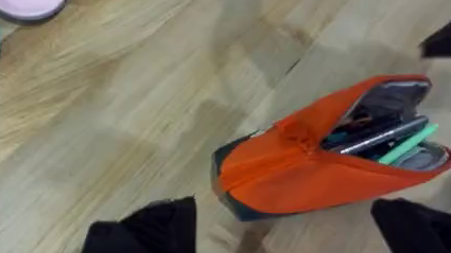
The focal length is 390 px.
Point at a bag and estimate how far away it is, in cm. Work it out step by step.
Pixel: (279, 178)
Opposite edges: (312, 104), (344, 204)
Size in the image = √((344 − 312)² + (204 − 104)²) = 105 px
Actual size ≈ 9.4 cm
Distance from the camera = focal length × actual size / size in the image = 390 × 9.4 / 105 = 34.9 cm
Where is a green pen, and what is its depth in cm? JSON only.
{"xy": [416, 139], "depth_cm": 39.6}
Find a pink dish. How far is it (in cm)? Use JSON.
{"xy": [29, 1], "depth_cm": 37.9}
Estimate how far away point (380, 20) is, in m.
0.507
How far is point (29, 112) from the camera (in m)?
0.358
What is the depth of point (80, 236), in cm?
33.8
